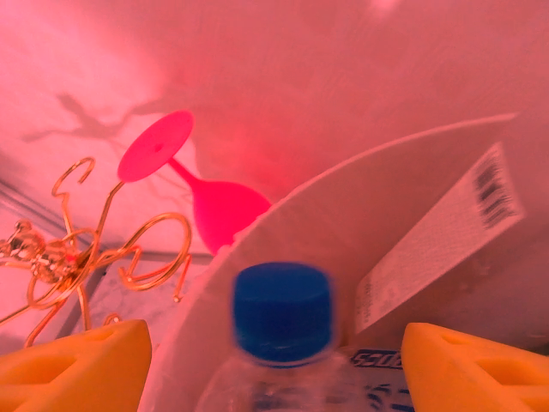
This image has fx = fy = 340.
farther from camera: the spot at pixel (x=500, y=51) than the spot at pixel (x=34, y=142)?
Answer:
No
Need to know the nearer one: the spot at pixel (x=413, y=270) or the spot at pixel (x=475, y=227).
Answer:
The spot at pixel (x=475, y=227)
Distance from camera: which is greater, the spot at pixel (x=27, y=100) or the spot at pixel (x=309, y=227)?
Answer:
The spot at pixel (x=27, y=100)
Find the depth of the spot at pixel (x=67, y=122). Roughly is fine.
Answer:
Approximately 15 in
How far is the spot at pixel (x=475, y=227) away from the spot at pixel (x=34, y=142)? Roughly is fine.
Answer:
Approximately 20 in
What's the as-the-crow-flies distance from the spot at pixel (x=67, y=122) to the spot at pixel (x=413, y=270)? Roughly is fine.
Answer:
Approximately 15 in
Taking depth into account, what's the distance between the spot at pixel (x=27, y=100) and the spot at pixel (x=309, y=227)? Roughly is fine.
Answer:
Approximately 14 in
